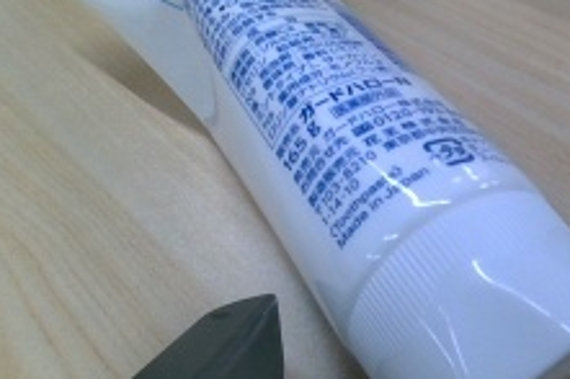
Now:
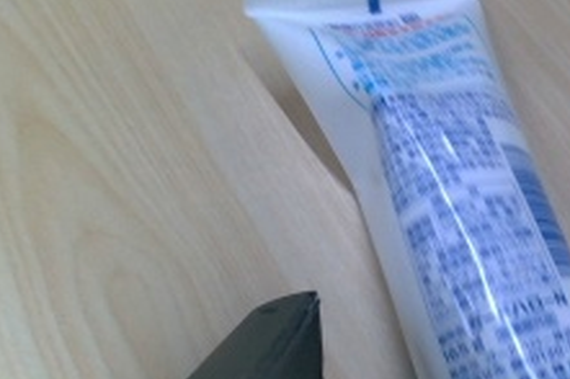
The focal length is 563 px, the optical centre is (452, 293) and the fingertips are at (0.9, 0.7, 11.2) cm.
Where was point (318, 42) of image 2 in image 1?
out of view
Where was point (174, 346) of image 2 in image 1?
[12, 324]
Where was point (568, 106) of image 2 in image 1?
[412, 26]
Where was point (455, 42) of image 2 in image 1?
out of view
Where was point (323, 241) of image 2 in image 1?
[181, 184]
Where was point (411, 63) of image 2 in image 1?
out of view
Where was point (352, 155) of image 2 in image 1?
[191, 84]
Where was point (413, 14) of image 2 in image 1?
out of view
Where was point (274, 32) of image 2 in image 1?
out of view
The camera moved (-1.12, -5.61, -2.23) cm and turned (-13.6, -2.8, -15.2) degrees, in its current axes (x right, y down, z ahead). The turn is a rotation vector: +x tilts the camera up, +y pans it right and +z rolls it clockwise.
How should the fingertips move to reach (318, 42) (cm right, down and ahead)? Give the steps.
Same point in image 1: out of view, so can't triangulate
Depth by eye ≈ 12.8 cm
Right of the camera = (x - centre x) · depth / focal length = (318 - 452) · 12.8 / 563 = -3.0 cm
Down from the camera = (y - centre y) · depth / focal length = (42 - 293) · 12.8 / 563 = -5.7 cm
From the fingertips = (right, down, depth) - fingertips = (-3.0, -5.7, 12.8) - (0.9, 0.7, 11.2) = (-3.9, -6.4, 1.6) cm
If I closed now, would that point be between the fingertips? no
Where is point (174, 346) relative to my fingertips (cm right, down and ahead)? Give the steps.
Same point in image 1: (12, 324)
Lens distortion: small
Without the rotation = (12, 324) rotated by (13.6, 2.8, 15.2) degrees = (63, 78)
Shift in y = 78 - 346 = -268 px
Pixels from centre = 78 - 293 = -215 px
Depth = (focal length · move down - pixels from centre · move ahead) / shift = (563 · (-5.61) - (-215) · (-2.23)) / (-268) = (-3158.43 - 479.45) / (-268) = -3637.88 / (-268) = 13.6 cm
Right of the camera = (x - centre x) · depth / focal length = (174 - 452) · 13.6 / 563 = -6.7 cm
Down from the camera = (y - centre y) · depth / focal length = (346 - 293) · 13.6 / 563 = 1.3 cm
From the fingertips = (right, down, depth) - fingertips = (-6.7, 1.3, 13.6) - (0.9, 0.7, 11.2) = (-7.6, 0.6, 2.4) cm
If I closed now, would that point be between the fingertips? no
